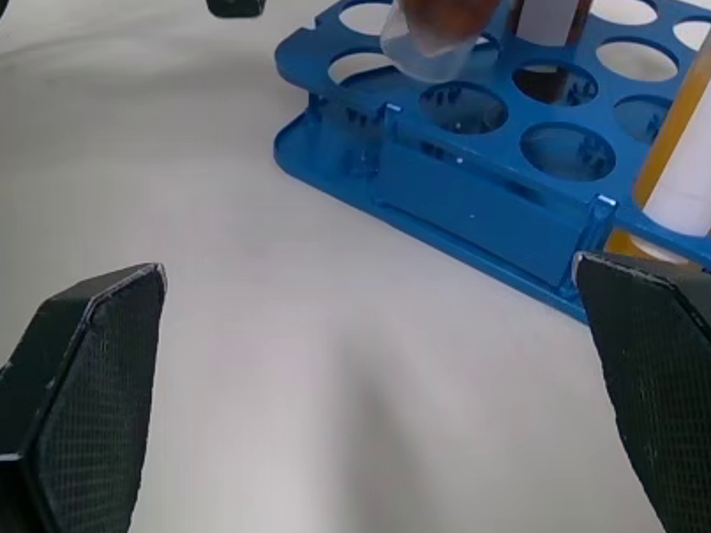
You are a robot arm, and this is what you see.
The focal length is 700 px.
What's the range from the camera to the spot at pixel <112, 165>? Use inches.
9.9 in.

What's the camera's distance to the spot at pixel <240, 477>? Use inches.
7.0 in.

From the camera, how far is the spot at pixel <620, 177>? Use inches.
8.1 in.

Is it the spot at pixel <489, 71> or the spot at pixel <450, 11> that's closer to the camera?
The spot at pixel <450, 11>.

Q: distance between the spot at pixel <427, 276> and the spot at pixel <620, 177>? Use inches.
2.6 in.

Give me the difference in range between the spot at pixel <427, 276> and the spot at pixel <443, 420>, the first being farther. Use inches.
1.4 in.

